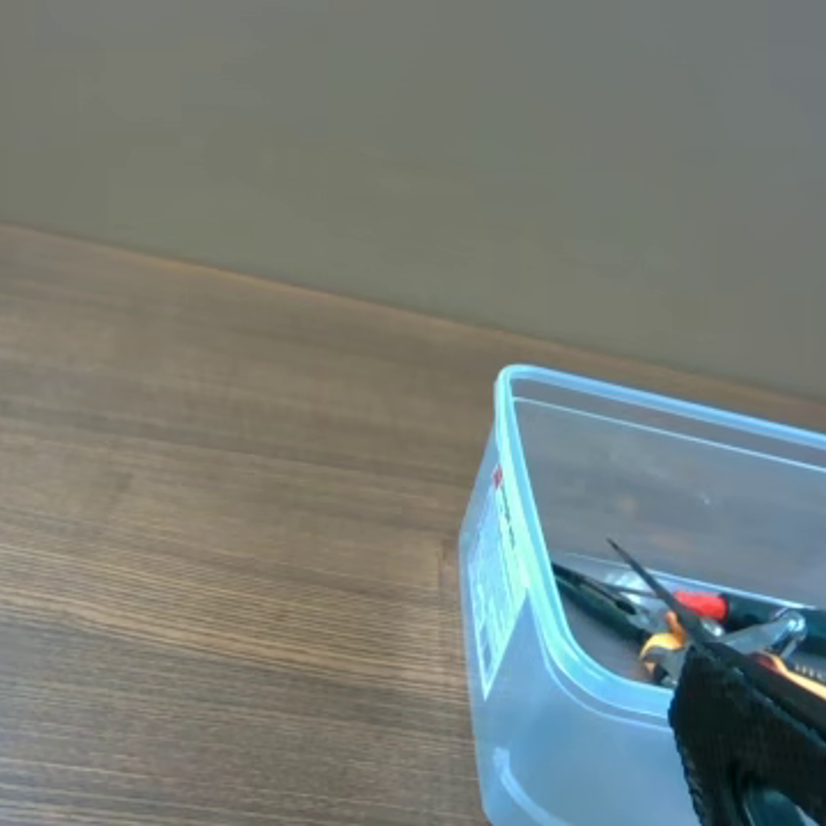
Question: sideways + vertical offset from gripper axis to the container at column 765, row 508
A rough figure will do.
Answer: 21 centimeters to the right and 13 centimeters down

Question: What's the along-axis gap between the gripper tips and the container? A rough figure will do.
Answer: 23 centimeters

